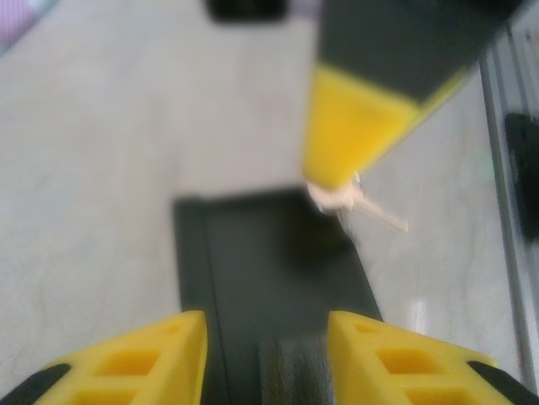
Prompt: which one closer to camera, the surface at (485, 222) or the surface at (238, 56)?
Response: The surface at (485, 222).

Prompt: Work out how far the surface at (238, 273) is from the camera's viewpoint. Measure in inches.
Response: I'd say 5.9 inches.

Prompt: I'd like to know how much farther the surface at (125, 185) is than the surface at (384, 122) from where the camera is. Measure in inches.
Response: 11.0 inches more distance.

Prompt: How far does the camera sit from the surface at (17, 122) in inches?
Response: It's 16.6 inches away.

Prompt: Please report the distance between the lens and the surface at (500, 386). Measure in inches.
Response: Roughly 2.2 inches.

